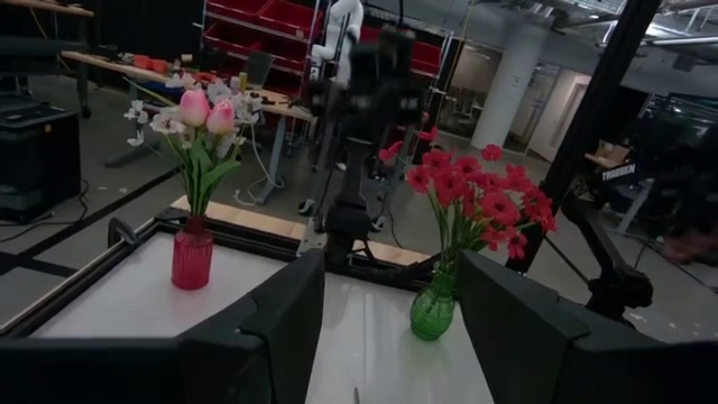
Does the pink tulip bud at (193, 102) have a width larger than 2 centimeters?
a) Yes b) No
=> a)
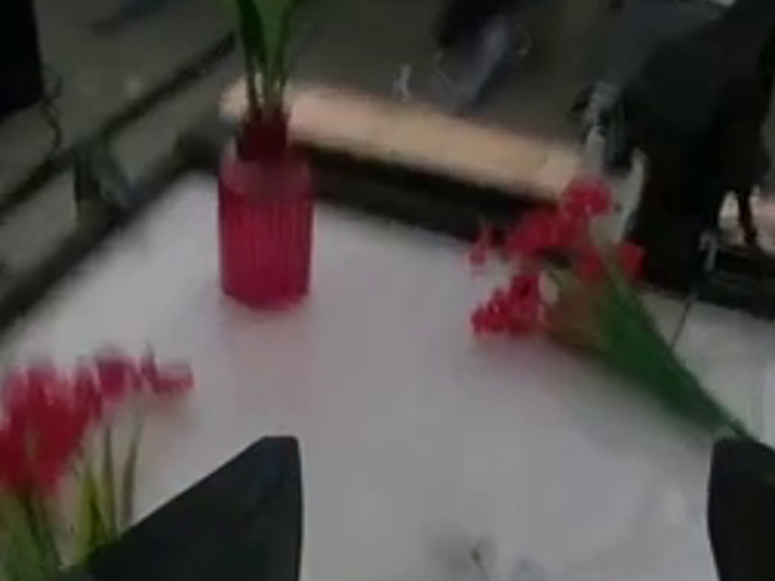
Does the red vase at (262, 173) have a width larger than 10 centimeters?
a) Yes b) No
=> b)
